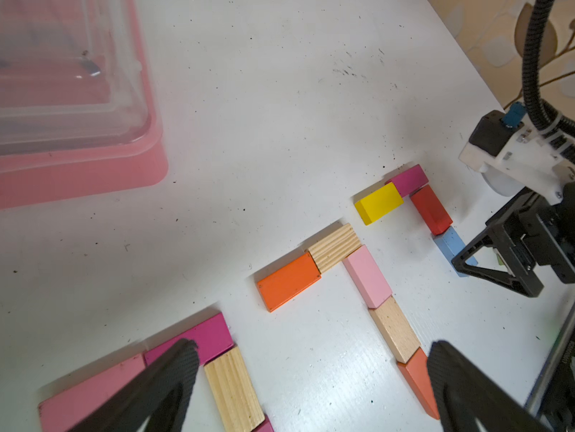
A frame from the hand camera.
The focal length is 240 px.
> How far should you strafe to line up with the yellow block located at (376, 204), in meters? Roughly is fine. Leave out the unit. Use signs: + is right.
0.08
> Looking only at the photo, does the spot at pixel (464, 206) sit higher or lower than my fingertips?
Higher
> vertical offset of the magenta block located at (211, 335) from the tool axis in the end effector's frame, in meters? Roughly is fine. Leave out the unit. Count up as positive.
-0.09
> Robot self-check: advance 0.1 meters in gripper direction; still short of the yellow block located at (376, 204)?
Yes
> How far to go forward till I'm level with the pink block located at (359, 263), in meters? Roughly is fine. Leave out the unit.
0.15
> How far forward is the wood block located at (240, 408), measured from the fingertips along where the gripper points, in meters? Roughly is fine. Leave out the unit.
0.04
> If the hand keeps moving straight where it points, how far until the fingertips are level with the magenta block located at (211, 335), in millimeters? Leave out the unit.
75
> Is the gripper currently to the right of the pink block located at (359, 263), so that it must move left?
No
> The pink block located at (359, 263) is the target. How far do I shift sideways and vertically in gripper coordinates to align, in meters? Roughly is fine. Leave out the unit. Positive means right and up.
0.05, -0.08
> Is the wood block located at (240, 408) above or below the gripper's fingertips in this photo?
Below
